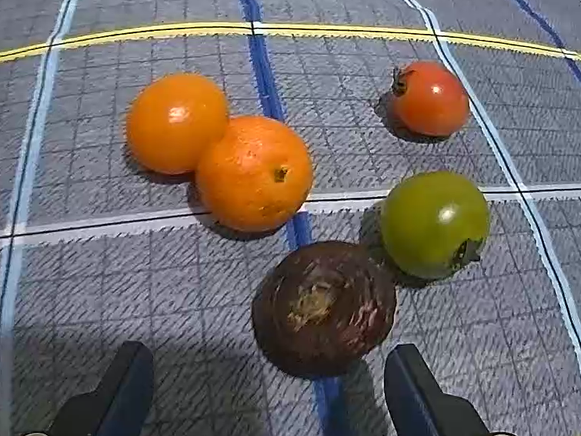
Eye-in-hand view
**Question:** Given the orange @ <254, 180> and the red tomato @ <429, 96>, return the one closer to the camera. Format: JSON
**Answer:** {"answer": "orange"}

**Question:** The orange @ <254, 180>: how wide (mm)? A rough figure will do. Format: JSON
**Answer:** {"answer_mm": 34}

